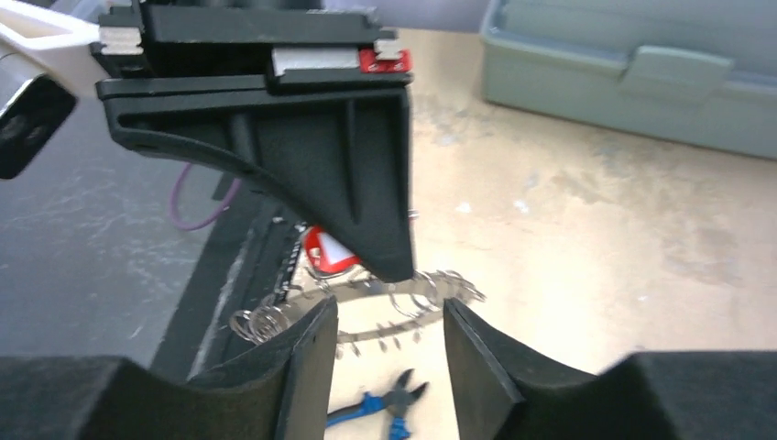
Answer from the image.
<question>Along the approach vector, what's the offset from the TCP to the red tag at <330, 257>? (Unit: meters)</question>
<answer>0.022 m.</answer>
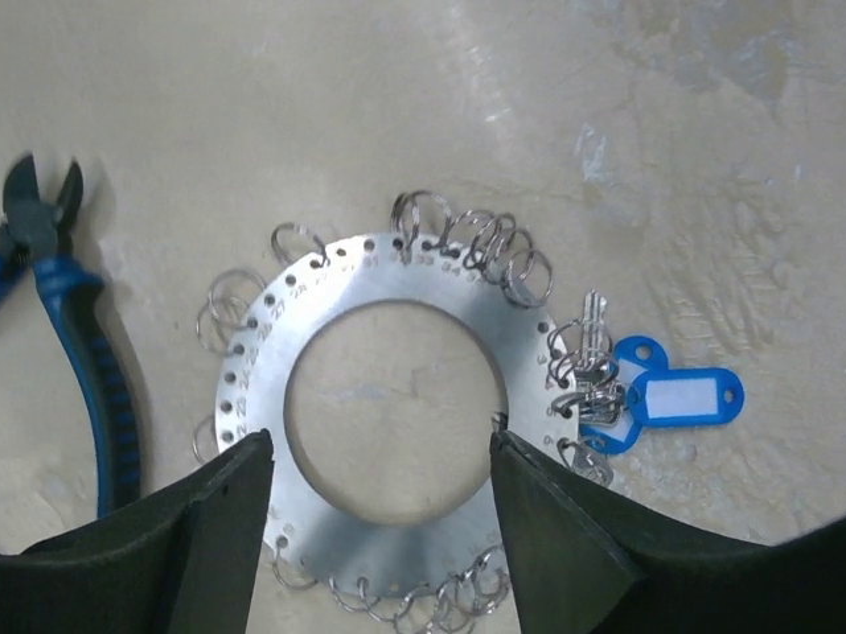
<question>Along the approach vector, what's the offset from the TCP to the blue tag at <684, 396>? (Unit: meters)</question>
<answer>0.048 m.</answer>
